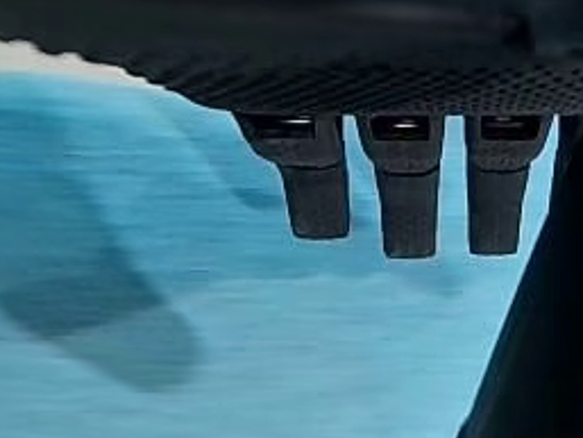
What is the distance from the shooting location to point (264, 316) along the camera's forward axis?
25.0 centimetres

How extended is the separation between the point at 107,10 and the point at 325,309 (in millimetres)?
190

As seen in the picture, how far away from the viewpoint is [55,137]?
0.23 m

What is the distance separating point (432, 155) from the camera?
144 mm

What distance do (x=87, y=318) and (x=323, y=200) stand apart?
0.356 feet

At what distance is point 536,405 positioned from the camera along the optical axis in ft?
0.24

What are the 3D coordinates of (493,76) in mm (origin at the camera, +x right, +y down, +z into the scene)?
(23, -17, 77)

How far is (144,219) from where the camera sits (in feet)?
0.78

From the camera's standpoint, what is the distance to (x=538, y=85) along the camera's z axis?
0.255 feet

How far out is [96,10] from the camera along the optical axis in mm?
71

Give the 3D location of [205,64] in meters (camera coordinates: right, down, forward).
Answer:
(-0.009, -0.017, 0.080)

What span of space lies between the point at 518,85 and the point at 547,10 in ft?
0.06

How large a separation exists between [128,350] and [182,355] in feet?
0.05

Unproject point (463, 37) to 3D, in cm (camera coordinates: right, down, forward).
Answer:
(1.7, -1.8, 6.7)

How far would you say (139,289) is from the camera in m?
0.24

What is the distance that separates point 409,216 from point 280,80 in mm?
90

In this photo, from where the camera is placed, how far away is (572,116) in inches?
3.59
